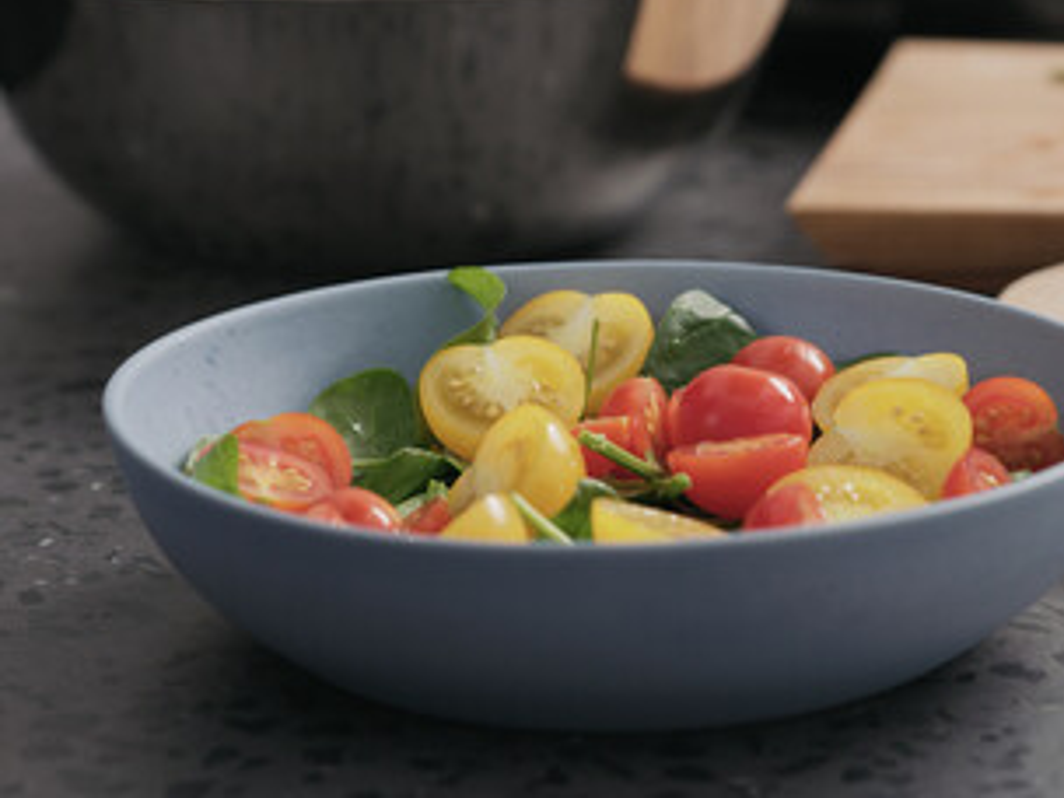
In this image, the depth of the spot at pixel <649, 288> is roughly 68.1 cm.
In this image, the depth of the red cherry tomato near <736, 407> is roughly 60.4 cm.
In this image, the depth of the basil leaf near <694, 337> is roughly 66.2 cm.
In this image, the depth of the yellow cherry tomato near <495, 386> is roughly 62.3 cm.
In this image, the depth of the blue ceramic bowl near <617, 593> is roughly 51.8 cm.
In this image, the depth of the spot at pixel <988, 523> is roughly 53.8 cm.
